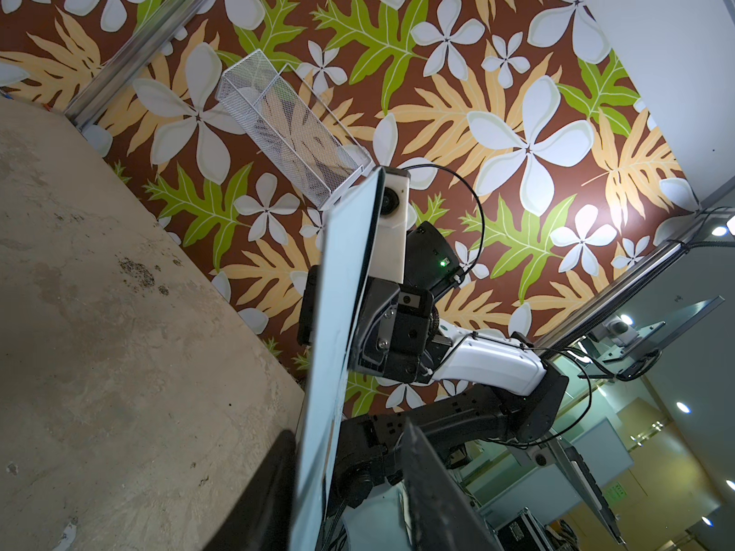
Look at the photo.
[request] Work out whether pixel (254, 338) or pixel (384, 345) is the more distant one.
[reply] Of pixel (254, 338) and pixel (384, 345), the more distant from the viewpoint is pixel (254, 338).
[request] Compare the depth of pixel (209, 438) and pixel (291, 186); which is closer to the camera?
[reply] Looking at pixel (209, 438) and pixel (291, 186), the camera sits closer to pixel (209, 438).
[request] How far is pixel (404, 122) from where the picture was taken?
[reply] The depth of pixel (404, 122) is 0.654 m.
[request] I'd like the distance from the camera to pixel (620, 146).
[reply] The photo places pixel (620, 146) at a depth of 0.675 m.
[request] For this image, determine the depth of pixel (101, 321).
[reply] Pixel (101, 321) is at a depth of 0.366 m.
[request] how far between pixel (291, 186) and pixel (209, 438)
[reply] Straight-line distance, pixel (291, 186) to pixel (209, 438): 0.478 m.
